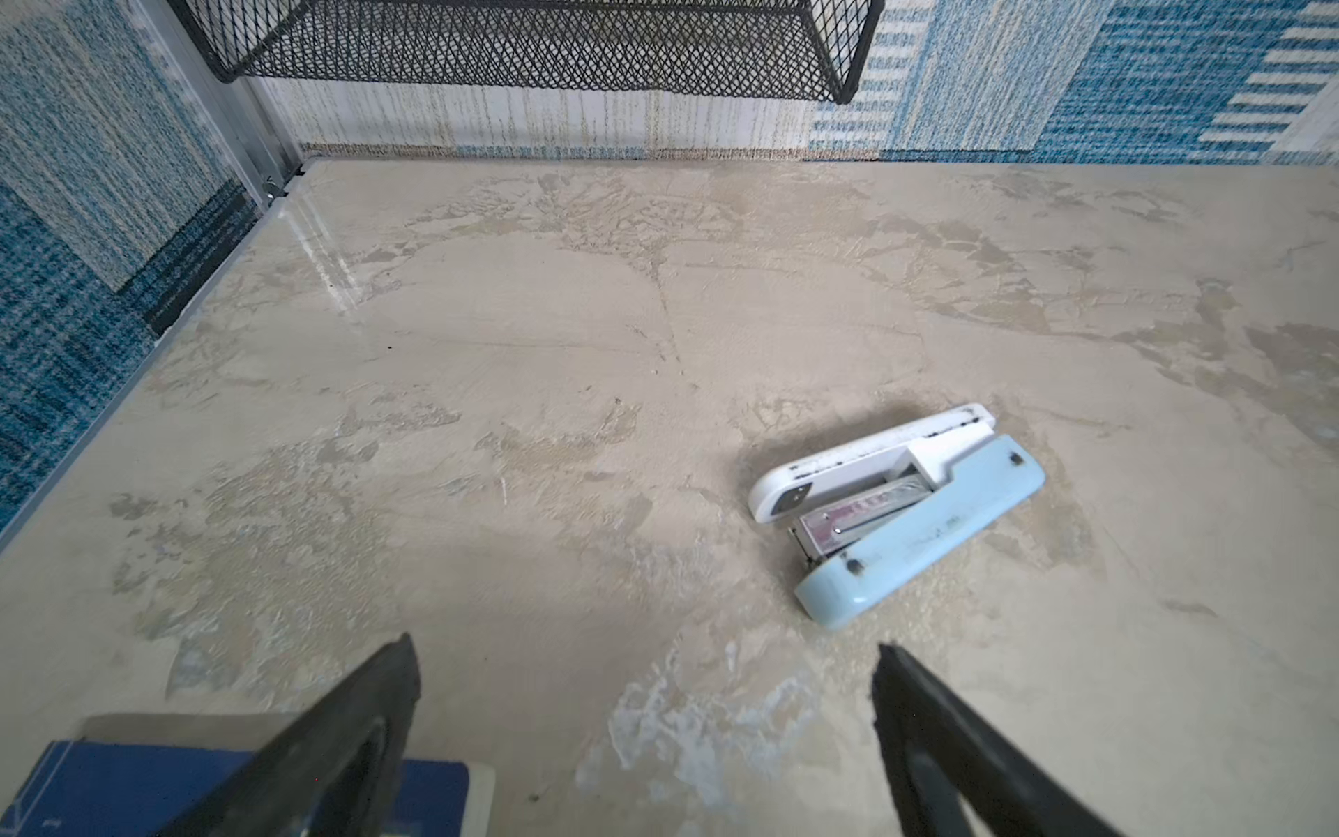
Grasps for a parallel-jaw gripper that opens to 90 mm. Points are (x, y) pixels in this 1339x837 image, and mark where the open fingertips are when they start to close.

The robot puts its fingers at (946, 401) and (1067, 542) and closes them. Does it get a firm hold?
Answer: No

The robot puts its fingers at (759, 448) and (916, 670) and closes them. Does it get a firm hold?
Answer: Yes

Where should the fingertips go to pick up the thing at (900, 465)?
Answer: [[808, 432], [1007, 602]]

